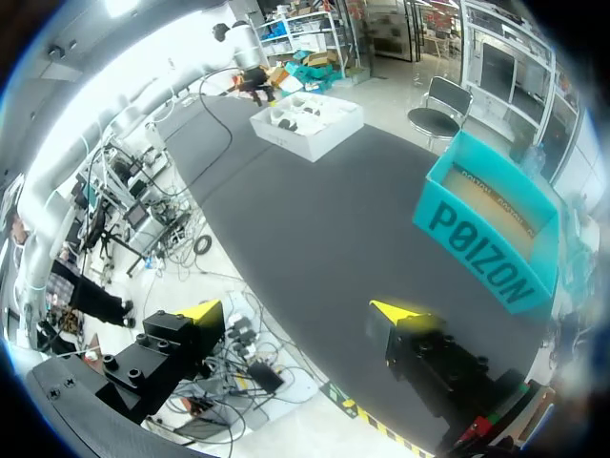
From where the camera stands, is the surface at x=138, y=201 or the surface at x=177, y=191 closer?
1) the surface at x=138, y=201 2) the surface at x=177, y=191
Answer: 1)
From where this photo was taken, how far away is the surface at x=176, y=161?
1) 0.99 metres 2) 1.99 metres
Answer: 1)
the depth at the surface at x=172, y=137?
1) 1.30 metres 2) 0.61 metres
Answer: 1)
